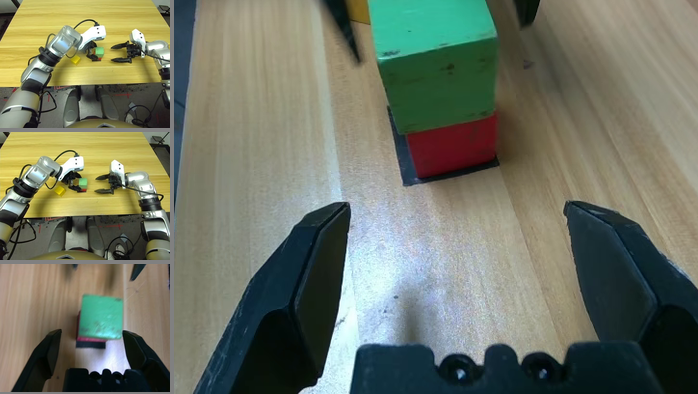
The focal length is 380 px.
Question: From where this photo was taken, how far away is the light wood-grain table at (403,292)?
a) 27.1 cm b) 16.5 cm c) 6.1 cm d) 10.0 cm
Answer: b)

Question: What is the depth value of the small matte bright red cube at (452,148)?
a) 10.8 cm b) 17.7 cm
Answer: b)

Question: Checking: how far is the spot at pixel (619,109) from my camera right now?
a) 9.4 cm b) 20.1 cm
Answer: b)

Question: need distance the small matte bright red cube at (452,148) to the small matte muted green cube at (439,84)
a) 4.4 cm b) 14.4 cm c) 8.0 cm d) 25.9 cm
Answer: a)

